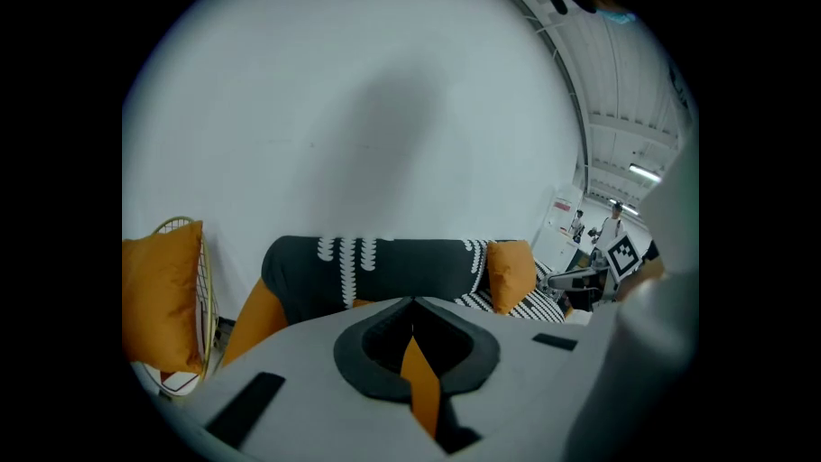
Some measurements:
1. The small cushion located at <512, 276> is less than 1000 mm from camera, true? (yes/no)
Yes
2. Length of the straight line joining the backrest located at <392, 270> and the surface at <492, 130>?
732 mm
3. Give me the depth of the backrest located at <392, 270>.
462 mm
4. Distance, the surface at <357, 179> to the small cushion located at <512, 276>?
792 mm
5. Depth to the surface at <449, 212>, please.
559 mm
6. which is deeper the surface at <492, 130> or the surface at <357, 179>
The surface at <492, 130>
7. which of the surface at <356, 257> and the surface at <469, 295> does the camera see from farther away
The surface at <469, 295>
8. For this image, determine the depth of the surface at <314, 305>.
345 mm
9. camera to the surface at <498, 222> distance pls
744 mm
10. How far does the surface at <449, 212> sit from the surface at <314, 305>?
599 mm
